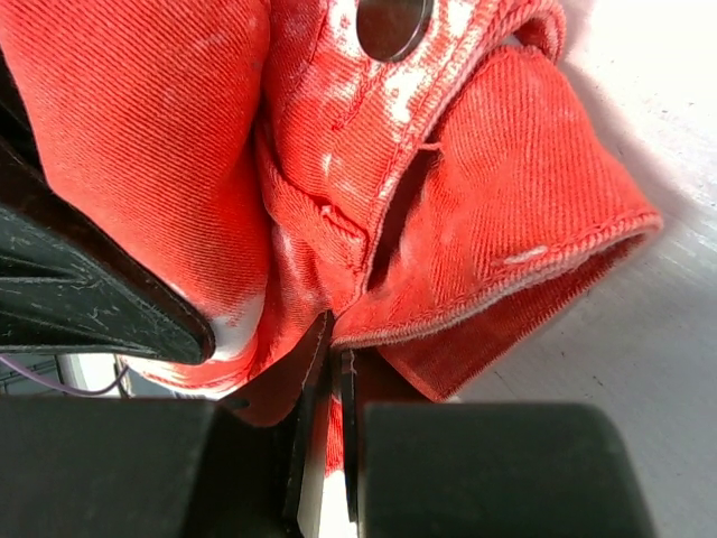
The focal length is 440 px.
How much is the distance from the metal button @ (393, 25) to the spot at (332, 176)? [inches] 1.3 inches
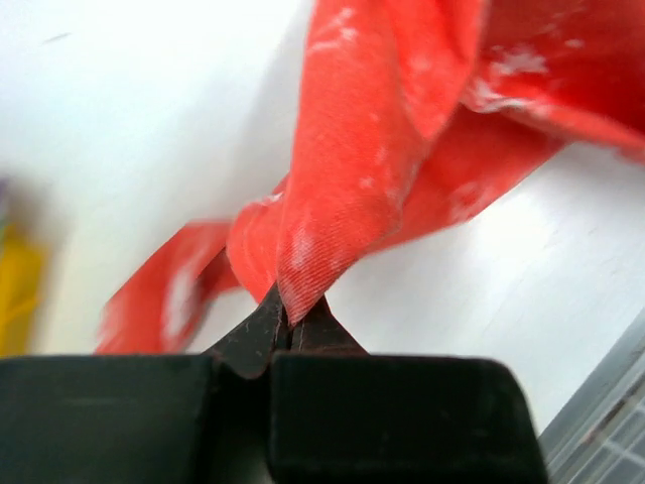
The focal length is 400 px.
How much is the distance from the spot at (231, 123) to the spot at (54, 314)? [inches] 11.0 inches
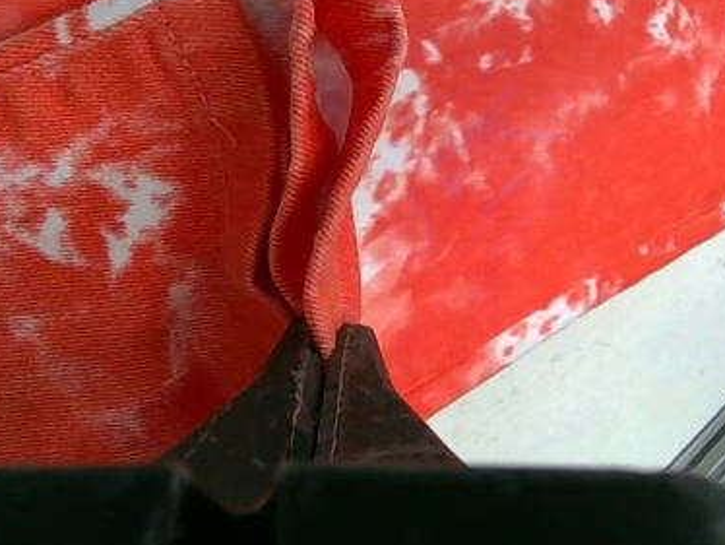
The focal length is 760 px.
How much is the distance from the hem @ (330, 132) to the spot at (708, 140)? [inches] 11.3 inches
